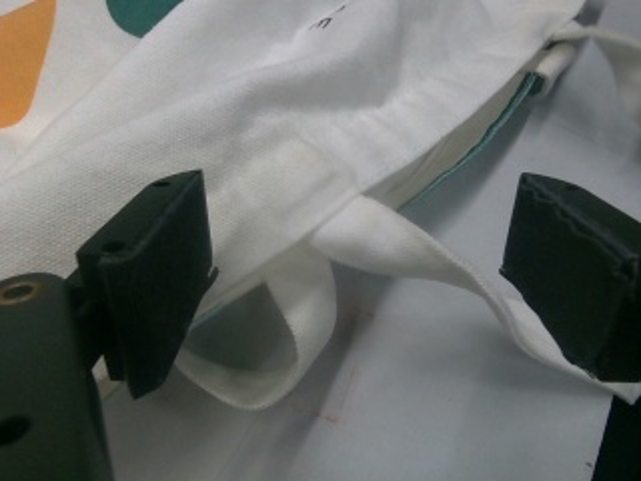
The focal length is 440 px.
Relative to the camera, the spot at pixel <547, 65> sits at a depth of 20.7 cm.
A string stretched from the spot at pixel <547, 65> to the spot at pixel <291, 217> would measure 16.6 cm.
The picture puts the spot at pixel <513, 393> at a depth of 16.1 cm.
The picture puts the spot at pixel <429, 405> at a depth of 15.8 cm.
Ranking the spot at pixel <601, 81> and the spot at pixel <245, 185> by depth, the farther comes out as the spot at pixel <601, 81>.
